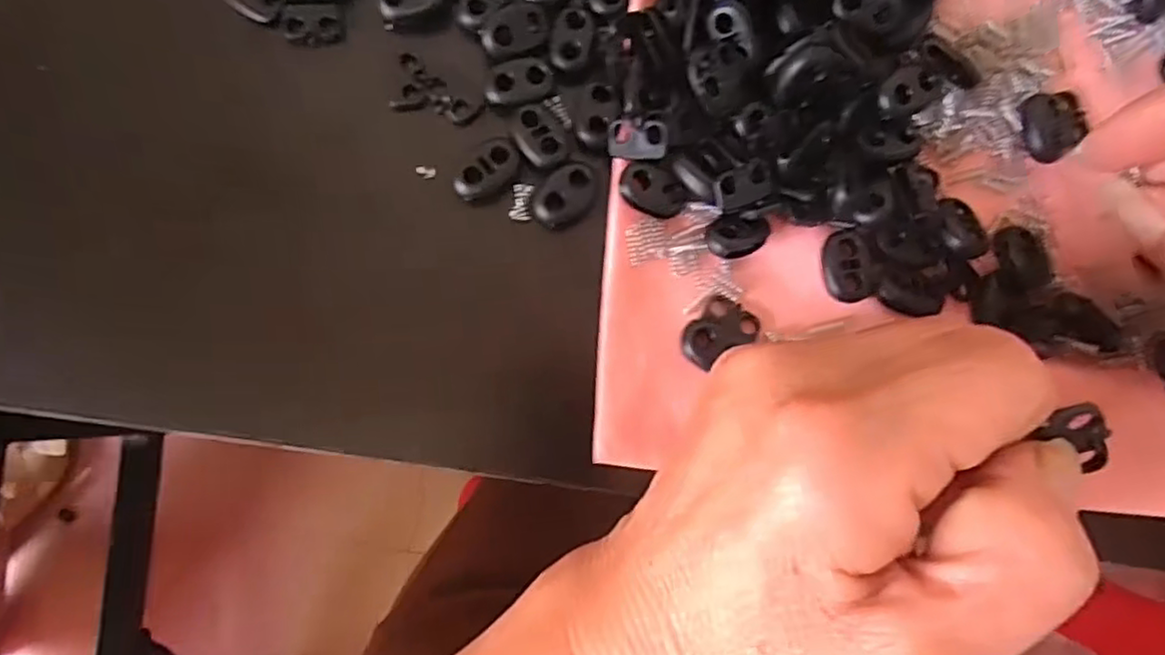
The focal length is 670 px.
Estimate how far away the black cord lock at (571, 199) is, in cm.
20.2
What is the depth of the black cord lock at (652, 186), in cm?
20.2
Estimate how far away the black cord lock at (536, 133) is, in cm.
20.4
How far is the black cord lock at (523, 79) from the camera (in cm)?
20.5
